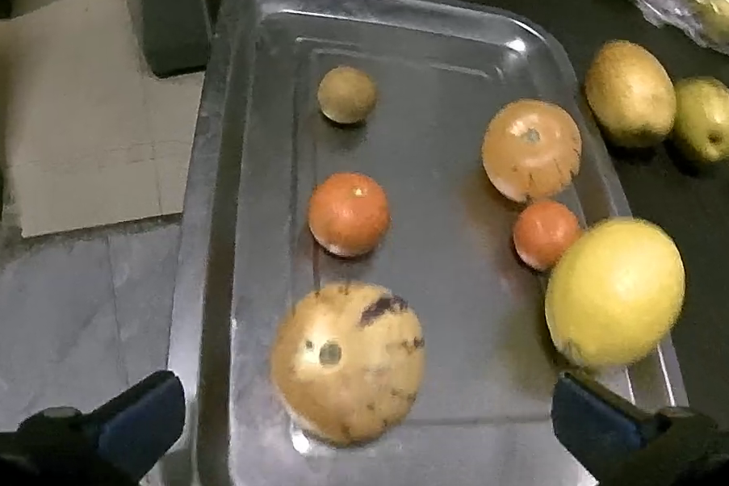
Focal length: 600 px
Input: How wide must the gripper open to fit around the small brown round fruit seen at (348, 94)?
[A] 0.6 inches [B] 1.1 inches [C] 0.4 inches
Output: [B]
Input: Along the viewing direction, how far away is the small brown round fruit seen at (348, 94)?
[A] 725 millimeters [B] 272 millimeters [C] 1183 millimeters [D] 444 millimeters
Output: [B]
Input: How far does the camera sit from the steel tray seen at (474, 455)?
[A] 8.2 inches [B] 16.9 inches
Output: [A]
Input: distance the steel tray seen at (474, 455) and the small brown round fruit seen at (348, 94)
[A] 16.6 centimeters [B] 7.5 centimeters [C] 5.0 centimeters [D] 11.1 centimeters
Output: [A]
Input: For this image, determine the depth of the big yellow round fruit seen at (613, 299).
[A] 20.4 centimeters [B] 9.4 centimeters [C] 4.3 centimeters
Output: [A]
